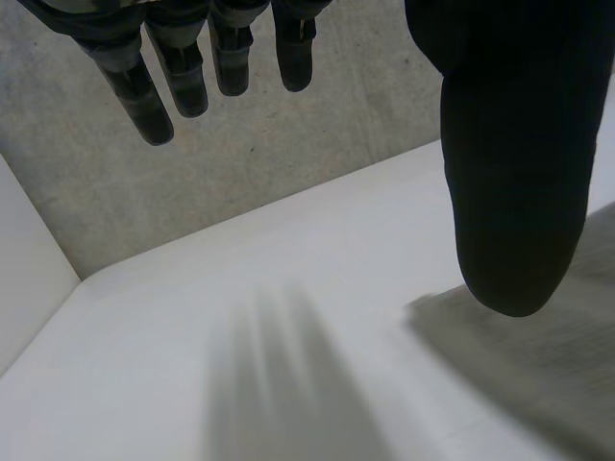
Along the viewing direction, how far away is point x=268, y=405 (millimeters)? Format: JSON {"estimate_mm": 235}
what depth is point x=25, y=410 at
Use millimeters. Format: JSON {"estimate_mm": 322}
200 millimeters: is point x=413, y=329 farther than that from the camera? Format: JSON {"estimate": true}
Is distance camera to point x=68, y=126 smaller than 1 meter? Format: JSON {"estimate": true}
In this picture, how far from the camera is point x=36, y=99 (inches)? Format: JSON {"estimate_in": 22.0}
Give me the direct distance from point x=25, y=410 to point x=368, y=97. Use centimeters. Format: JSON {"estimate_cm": 62.5}
